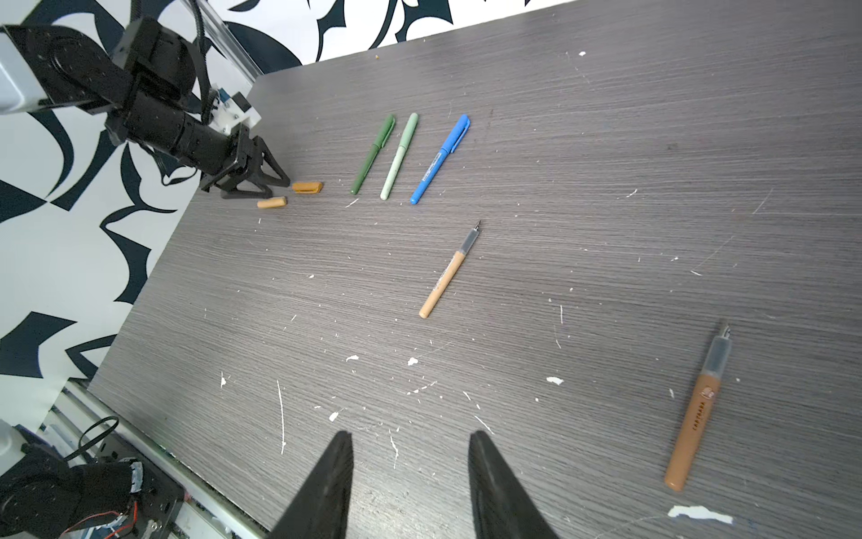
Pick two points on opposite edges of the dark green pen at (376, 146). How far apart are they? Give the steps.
Real size ≈ 13.8 cm
Edges: (351, 193), (394, 115)
Apparent size = √((394 − 351)² + (193 − 115)²) = 89 px
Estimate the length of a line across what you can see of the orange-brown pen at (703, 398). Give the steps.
Real size ≈ 12.1 cm
Edges: (673, 488), (728, 325)
Apparent size = √((728 − 673)² + (488 − 325)²) = 172 px
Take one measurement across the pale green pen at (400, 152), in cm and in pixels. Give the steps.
Real size ≈ 13.8 cm
Edges: (383, 199), (415, 113)
Apparent size = √((415 − 383)² + (199 − 113)²) = 92 px
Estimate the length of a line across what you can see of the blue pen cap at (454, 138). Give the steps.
Real size ≈ 5.6 cm
Edges: (446, 151), (468, 117)
Apparent size = √((468 − 446)² + (151 − 117)²) = 40 px
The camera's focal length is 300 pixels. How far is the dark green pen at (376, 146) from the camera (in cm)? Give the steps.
Depth = focal length × real size / apparent size = 300 × 13.8 / 89 = 46.5 cm
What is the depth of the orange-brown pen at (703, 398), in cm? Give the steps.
Depth = focal length × real size / apparent size = 300 × 12.1 / 172 = 21.1 cm
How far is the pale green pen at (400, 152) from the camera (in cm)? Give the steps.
Depth = focal length × real size / apparent size = 300 × 13.8 / 92 = 45.0 cm
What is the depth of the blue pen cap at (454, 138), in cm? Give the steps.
Depth = focal length × real size / apparent size = 300 × 5.6 / 40 = 42.0 cm
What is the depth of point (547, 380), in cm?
26.8
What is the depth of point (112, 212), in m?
0.590
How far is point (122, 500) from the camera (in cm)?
36.6
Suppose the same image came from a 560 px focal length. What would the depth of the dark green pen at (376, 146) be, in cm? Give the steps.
Depth = focal length × real size / apparent size = 560 × 13.8 / 89 = 86.8 cm
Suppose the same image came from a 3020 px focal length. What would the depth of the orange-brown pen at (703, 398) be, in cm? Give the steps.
Depth = focal length × real size / apparent size = 3020 × 12.1 / 172 = 212.5 cm
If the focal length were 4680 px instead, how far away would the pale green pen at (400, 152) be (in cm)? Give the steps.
Depth = focal length × real size / apparent size = 4680 × 13.8 / 92 = 702.0 cm
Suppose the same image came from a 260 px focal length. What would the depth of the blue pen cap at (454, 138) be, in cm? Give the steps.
Depth = focal length × real size / apparent size = 260 × 5.6 / 40 = 36.4 cm
